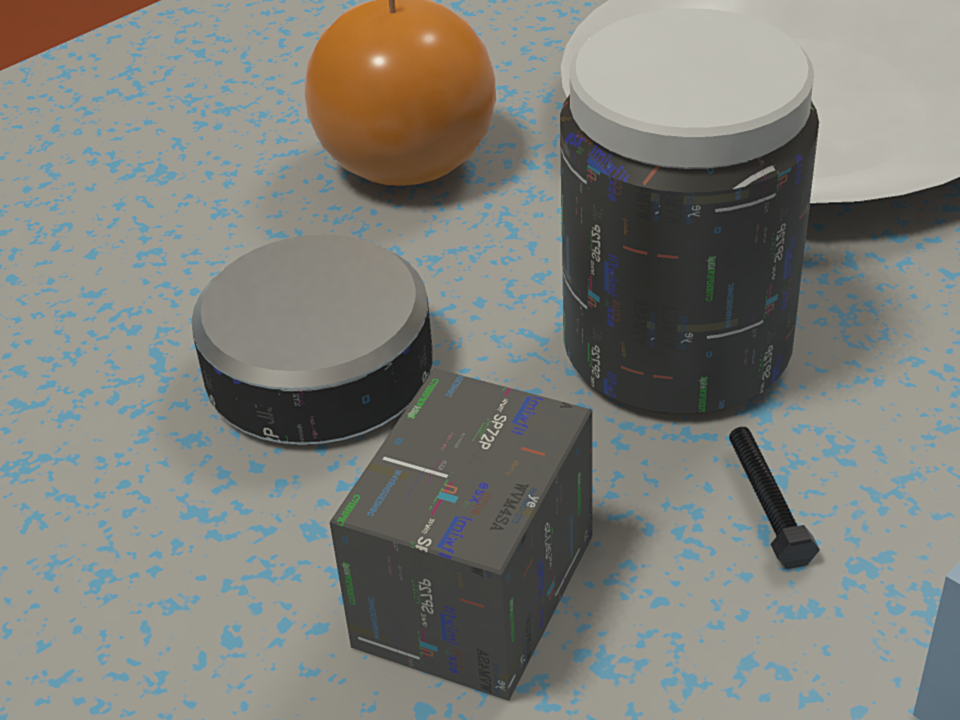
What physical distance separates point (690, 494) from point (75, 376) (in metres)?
0.23

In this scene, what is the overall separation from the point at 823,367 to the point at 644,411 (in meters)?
0.07

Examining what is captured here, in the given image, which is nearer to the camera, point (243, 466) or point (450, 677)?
point (450, 677)

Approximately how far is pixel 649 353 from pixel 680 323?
0.02 meters

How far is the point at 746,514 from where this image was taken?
0.50 meters

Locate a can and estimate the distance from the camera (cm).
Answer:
[313,339], 52.1 cm

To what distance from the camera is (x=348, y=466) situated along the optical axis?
20.61 inches

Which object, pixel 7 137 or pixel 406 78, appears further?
pixel 7 137

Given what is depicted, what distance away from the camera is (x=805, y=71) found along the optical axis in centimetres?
47.6

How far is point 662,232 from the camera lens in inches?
18.75

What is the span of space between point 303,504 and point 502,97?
264mm

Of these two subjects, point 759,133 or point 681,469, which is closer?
point 759,133

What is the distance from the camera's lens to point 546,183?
645mm

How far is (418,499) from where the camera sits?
429 mm

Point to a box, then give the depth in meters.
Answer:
[466,531], 0.419 meters

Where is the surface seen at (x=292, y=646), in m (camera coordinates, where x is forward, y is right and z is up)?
(0.466, -0.058, -0.089)

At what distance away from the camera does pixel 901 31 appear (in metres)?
0.70

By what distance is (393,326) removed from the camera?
1.721 ft

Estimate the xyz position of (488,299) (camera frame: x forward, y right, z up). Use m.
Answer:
(0.588, 0.003, 0.024)
